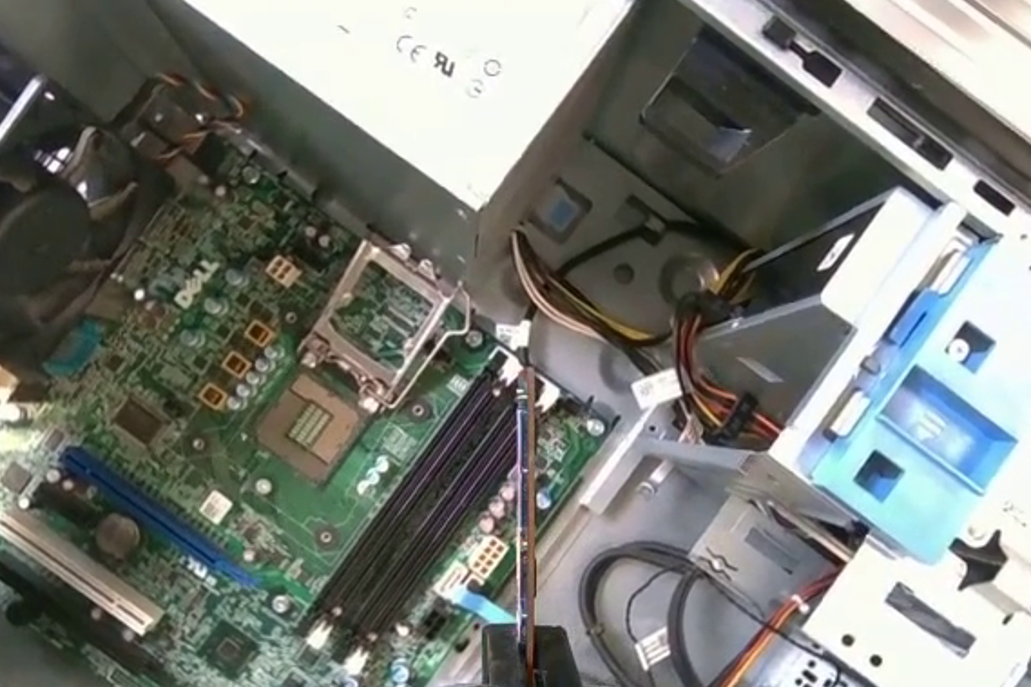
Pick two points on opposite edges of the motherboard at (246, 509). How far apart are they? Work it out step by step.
Actual size ≈ 24.9 cm
Opposite edges: (113, 686), (428, 270)
Size in pixels = √((428 - 113)² + (686 - 270)²) = 522 px
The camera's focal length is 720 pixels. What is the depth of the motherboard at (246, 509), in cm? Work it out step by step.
Distance = focal length · actual size / size in pixels = 720 · 24.9 / 522 = 34.3 cm
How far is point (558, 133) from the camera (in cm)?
24.7
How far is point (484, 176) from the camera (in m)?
0.200
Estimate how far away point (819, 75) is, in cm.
19.3
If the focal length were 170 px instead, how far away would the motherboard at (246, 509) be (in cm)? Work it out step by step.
Distance = focal length · actual size / size in pixels = 170 · 24.9 / 522 = 8.1 cm
